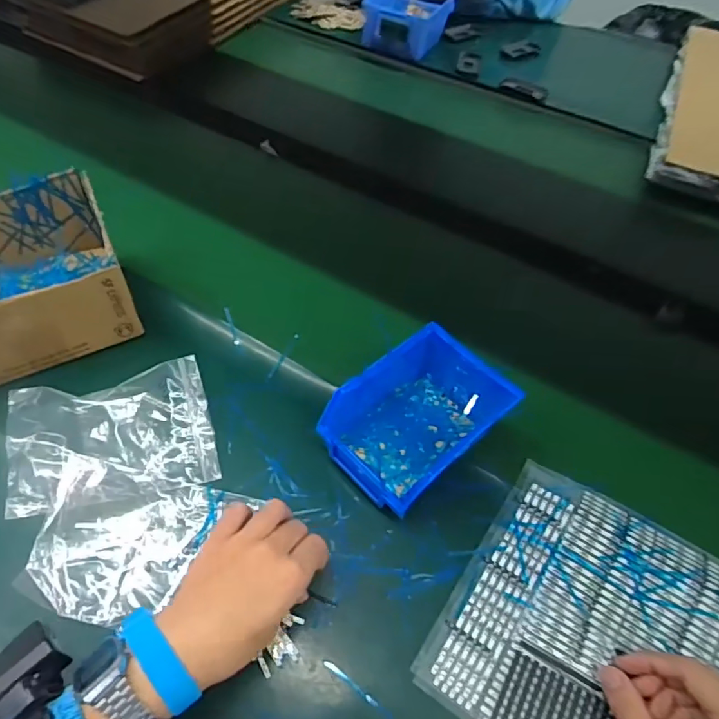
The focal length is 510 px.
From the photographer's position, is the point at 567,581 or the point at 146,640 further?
the point at 567,581

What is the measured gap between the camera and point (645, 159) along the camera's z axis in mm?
789

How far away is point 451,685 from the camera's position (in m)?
0.37

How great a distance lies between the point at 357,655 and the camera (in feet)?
1.23

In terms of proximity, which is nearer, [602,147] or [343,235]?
[602,147]

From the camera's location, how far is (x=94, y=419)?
45.2 centimetres

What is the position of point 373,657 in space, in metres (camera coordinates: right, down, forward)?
(0.010, 0.230, 0.377)

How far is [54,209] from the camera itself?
53.0 centimetres

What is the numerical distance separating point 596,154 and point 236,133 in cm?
68.3

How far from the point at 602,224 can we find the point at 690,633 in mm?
570

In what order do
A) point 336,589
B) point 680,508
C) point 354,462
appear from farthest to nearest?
1. point 680,508
2. point 354,462
3. point 336,589

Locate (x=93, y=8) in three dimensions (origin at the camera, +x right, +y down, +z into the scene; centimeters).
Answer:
(-44.2, -56.9, 85.9)

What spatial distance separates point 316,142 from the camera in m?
1.08

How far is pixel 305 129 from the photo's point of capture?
1082 mm

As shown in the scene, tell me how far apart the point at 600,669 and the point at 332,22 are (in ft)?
3.60

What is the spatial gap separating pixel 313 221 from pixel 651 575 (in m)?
0.83

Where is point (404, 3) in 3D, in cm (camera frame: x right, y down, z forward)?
(6.6, -61.0, 98.5)

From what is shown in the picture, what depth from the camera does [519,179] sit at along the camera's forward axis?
0.91 metres

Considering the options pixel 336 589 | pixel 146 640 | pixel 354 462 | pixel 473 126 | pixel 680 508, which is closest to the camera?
pixel 146 640

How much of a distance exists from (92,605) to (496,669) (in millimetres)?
317

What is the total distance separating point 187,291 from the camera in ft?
1.84

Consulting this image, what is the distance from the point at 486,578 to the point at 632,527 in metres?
0.14

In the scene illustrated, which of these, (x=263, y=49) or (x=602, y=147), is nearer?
(x=602, y=147)
